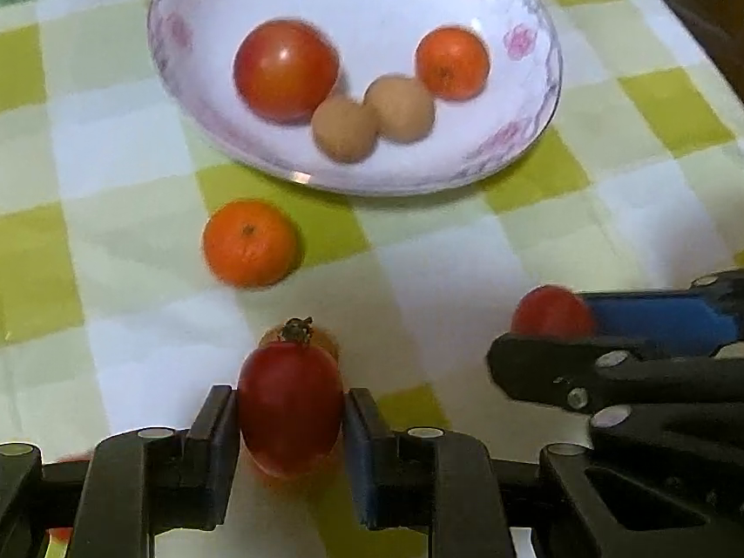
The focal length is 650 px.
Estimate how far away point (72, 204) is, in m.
0.256
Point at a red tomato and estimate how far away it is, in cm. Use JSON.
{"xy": [284, 64], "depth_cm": 24.5}
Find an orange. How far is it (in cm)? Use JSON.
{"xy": [250, 241], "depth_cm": 22.8}
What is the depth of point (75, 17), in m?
0.309
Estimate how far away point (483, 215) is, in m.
0.267
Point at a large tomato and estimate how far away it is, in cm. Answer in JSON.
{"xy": [288, 383], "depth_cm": 14.5}
